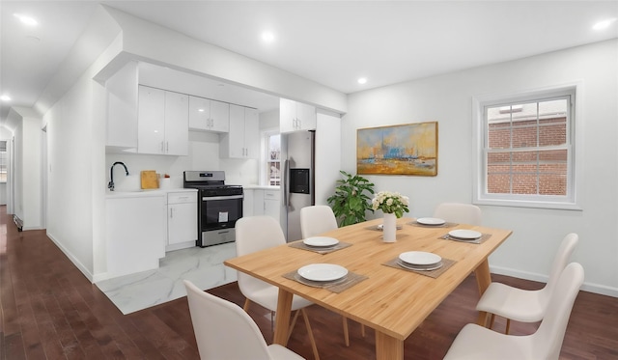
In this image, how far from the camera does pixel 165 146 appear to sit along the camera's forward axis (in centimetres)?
466

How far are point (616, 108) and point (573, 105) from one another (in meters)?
0.36

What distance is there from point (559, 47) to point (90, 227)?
5.27m

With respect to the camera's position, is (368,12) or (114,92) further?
(114,92)

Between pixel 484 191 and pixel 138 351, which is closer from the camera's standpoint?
pixel 138 351

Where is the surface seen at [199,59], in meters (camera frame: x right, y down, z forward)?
(-1.07, -1.17, 2.86)

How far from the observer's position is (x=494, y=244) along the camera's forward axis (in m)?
1.88

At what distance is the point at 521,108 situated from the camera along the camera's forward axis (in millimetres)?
3471

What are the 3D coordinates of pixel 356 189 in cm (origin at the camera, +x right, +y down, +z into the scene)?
(71, 14, 439)

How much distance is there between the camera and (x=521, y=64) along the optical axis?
3289 mm

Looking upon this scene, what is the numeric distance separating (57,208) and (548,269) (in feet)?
21.9

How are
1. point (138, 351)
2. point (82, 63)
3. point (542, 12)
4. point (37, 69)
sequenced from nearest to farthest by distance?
point (138, 351) < point (542, 12) < point (82, 63) < point (37, 69)

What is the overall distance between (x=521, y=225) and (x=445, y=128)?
1415 mm

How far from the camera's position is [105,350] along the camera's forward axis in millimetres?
1960

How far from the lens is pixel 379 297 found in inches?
43.7

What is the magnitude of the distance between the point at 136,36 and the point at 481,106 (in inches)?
148

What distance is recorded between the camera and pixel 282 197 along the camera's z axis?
15.9ft

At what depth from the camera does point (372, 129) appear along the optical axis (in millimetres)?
4398

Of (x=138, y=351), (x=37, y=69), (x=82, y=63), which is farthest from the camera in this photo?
(x=37, y=69)

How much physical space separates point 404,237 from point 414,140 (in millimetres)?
2274

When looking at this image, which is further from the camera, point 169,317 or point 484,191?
point 484,191

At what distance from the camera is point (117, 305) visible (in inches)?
102

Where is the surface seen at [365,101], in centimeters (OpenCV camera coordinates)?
(87, -120, 453)
